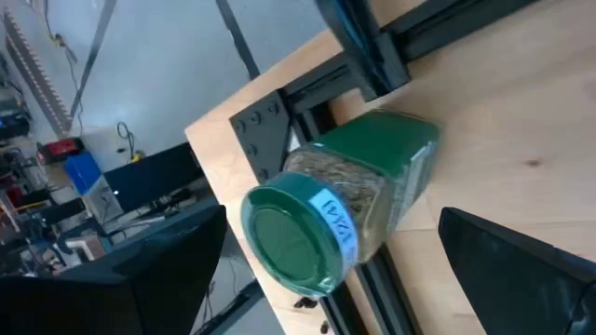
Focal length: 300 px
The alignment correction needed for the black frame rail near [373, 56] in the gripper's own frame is 1.0 inches to the right and 2.3 inches up.
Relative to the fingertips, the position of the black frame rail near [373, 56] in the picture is higher.
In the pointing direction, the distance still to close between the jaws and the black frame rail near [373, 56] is 2.2 inches.
